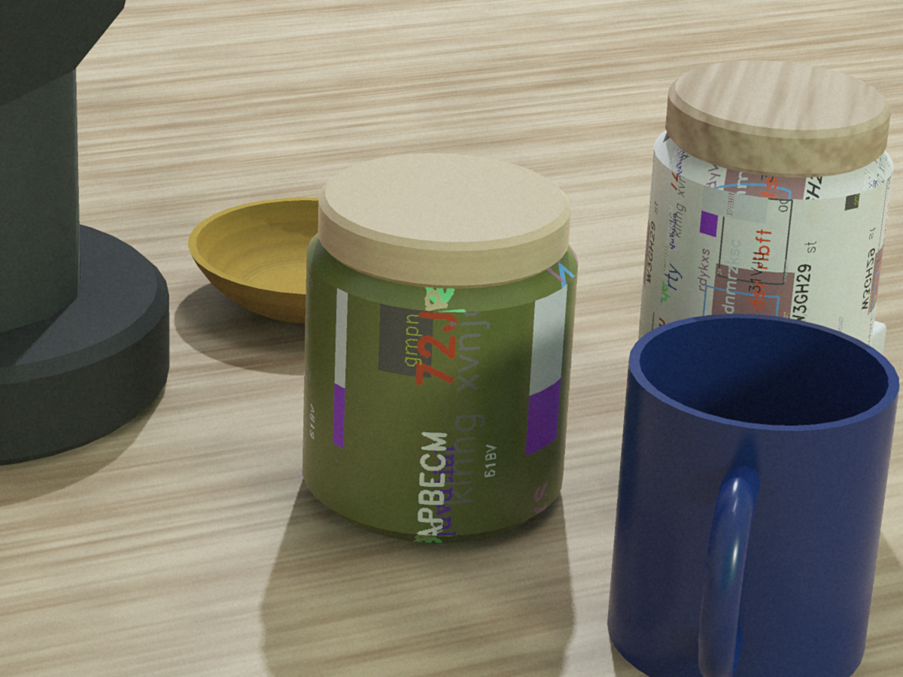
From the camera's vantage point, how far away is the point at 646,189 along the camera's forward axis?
1043 mm

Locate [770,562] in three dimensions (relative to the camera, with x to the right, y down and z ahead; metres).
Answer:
(0.087, 0.061, 0.668)

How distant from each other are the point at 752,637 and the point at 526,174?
173 mm

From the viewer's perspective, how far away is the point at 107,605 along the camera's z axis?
2.360ft

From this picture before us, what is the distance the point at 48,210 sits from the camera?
2.628ft

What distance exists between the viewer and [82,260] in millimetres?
860

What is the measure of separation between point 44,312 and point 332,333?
0.402 ft

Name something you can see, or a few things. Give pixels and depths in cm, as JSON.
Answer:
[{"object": "mug", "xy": [749, 498], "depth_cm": 64.2}]

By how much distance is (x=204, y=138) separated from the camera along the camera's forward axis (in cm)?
107.6

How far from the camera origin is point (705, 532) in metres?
0.67

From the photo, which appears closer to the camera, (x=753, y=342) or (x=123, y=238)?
(x=753, y=342)

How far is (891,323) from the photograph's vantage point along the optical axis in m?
0.93

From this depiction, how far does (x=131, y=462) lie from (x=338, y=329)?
10.3cm

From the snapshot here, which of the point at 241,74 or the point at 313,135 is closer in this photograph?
the point at 313,135

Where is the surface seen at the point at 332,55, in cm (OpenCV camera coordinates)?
(-5.7, -13.6, 118.7)

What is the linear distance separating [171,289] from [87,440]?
133 mm

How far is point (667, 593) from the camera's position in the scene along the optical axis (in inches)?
26.87

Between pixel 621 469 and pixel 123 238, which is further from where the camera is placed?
pixel 123 238
